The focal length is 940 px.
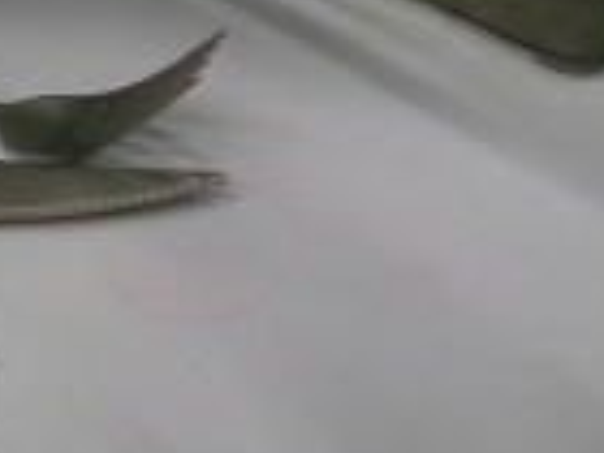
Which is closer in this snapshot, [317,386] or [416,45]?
[317,386]

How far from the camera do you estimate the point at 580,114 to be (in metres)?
0.21

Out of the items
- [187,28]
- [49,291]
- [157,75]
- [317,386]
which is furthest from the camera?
[187,28]

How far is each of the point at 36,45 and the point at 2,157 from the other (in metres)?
0.04

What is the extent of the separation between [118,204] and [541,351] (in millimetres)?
91

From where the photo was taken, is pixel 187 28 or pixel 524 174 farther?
pixel 187 28

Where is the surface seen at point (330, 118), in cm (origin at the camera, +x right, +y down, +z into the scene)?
(0.6, -2.4, 21.9)

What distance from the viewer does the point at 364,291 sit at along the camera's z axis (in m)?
0.18

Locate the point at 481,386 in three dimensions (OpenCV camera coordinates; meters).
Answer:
(0.031, 0.028, 0.164)

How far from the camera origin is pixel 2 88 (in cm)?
23.6

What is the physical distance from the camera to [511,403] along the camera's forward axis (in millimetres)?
161

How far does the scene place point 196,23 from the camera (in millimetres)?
250

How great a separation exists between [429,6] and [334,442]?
132mm

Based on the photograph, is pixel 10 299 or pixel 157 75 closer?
pixel 10 299

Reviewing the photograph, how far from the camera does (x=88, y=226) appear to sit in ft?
0.65

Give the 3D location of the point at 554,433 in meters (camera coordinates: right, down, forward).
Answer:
(0.042, 0.035, 0.156)

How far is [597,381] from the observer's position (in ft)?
0.54

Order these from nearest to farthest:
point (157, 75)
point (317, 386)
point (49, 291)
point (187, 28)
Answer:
point (317, 386) < point (49, 291) < point (157, 75) < point (187, 28)

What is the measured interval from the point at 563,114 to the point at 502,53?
26 mm

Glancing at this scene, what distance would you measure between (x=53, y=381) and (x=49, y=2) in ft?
0.43

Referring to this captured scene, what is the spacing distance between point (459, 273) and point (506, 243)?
0.01m

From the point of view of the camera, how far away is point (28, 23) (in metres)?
0.26

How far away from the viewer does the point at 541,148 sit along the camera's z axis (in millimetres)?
207
